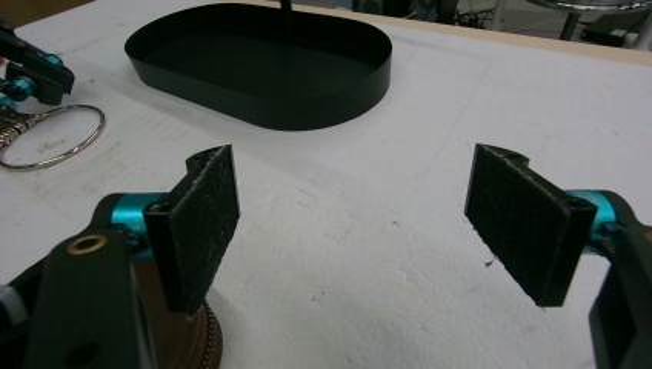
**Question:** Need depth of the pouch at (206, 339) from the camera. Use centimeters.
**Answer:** About 13.9 centimeters.

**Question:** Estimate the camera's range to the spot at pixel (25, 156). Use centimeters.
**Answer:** I'd say 27.6 centimeters.

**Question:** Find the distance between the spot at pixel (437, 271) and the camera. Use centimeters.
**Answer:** Depth: 17.0 centimeters.

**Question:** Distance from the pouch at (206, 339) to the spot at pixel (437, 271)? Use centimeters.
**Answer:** Estimated: 11.3 centimeters.

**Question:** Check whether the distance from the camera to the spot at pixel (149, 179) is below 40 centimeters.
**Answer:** yes

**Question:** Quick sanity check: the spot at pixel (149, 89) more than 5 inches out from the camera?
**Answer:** yes

